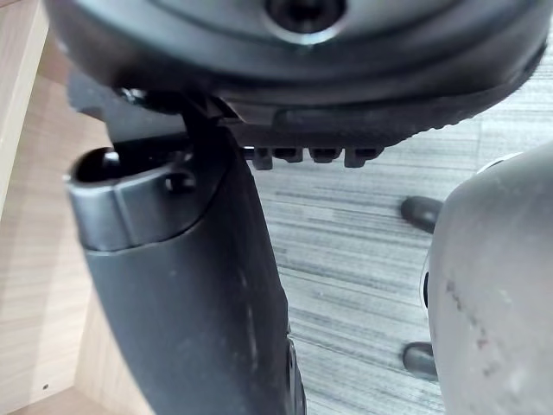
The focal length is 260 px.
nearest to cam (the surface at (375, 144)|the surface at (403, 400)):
The surface at (375, 144).
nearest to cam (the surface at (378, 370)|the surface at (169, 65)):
The surface at (169, 65).
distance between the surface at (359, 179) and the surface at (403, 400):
443 mm.
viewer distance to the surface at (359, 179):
557 mm.
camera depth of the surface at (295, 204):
607 mm.
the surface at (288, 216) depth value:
612 mm.
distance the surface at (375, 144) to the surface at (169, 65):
61 mm.
